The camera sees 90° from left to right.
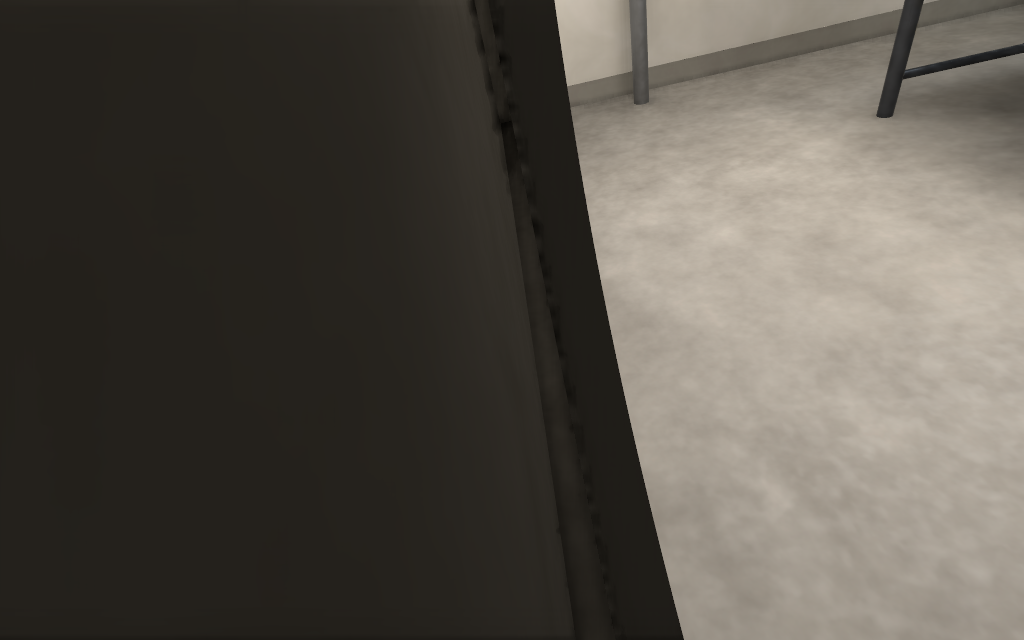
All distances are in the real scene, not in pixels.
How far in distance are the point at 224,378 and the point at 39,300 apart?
1.73 inches

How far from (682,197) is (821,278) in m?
0.765

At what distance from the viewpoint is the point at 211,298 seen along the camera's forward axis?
0.121 metres

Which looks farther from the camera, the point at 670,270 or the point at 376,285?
the point at 670,270

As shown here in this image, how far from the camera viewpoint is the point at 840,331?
1.525 m

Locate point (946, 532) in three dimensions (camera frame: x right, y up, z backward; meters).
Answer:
(0.903, -0.442, -1.060)

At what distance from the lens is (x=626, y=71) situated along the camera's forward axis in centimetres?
339.2

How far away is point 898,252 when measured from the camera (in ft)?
5.700

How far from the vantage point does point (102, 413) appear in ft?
0.285

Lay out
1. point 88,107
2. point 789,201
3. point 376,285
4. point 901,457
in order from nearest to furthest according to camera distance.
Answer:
point 88,107 → point 376,285 → point 901,457 → point 789,201

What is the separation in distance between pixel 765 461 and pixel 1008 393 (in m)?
0.631

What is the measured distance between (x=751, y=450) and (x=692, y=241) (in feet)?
3.228

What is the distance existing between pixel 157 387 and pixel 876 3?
4428 millimetres

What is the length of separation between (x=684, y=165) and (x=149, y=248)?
8.870 ft

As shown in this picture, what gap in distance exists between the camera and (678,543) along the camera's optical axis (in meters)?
1.151

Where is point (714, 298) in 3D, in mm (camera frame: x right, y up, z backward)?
(694, 74, -1746)

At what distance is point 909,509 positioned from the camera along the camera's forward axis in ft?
3.635

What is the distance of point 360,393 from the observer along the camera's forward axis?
0.649 feet

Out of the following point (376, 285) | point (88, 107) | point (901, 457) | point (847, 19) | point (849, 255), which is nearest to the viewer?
point (88, 107)

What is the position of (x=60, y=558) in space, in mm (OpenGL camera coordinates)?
(-67, -35, -75)

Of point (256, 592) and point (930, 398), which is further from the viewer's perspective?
point (930, 398)

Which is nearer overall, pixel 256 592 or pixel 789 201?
pixel 256 592

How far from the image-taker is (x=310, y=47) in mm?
218
